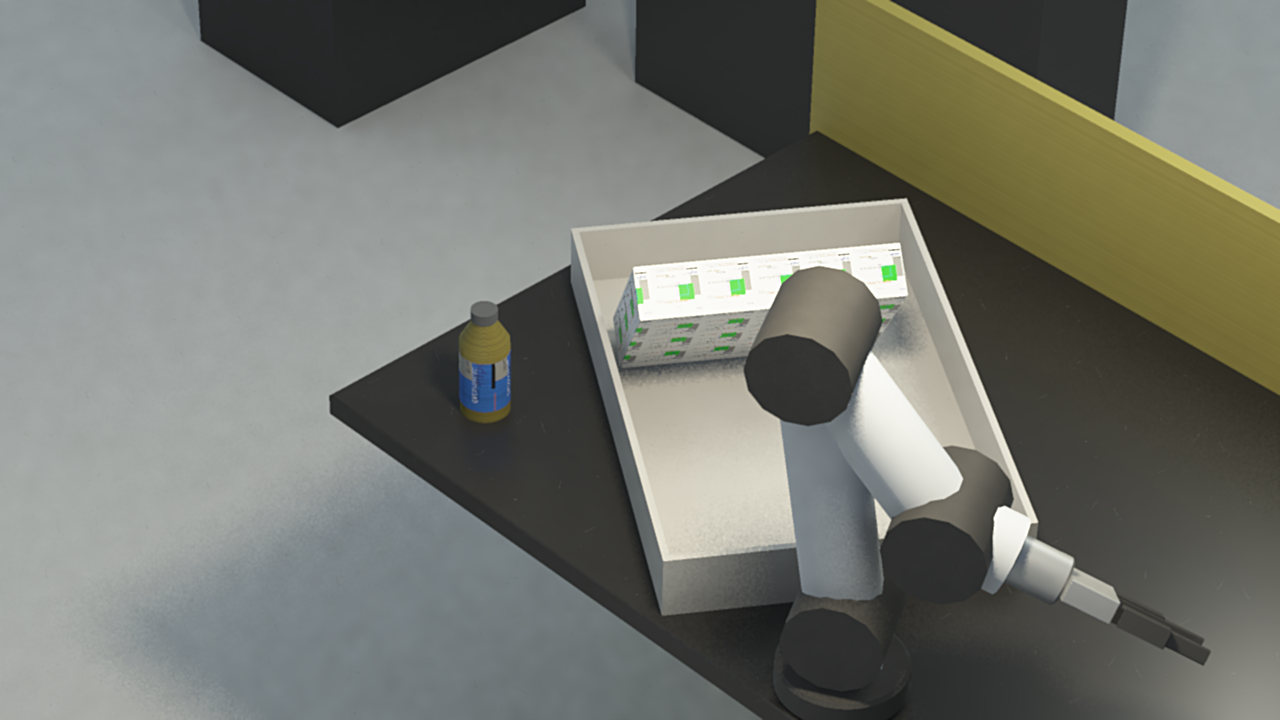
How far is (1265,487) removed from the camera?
4036mm

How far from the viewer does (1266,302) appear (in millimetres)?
4120

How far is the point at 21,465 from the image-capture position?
5.144 meters

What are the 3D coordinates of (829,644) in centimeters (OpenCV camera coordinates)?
(18.9, 28.3, 366.5)

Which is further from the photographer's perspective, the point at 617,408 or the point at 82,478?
the point at 82,478

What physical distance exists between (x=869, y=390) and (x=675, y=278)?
547 millimetres

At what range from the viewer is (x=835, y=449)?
3.546m

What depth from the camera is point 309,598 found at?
4.930 metres

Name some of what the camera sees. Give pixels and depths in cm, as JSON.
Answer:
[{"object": "bottle", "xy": [484, 366], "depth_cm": 405.7}]

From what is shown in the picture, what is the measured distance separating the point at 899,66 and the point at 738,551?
32.87 inches

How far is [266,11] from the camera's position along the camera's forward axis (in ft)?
19.119

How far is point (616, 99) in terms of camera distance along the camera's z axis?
232.39 inches

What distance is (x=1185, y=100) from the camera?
5.927 m

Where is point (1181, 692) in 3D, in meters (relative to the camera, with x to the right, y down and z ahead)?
(0.555, 0.341, 3.771)

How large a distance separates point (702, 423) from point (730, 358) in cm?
12.5

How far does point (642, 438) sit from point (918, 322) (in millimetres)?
389

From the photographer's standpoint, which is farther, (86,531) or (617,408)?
(86,531)

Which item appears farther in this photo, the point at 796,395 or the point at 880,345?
the point at 880,345
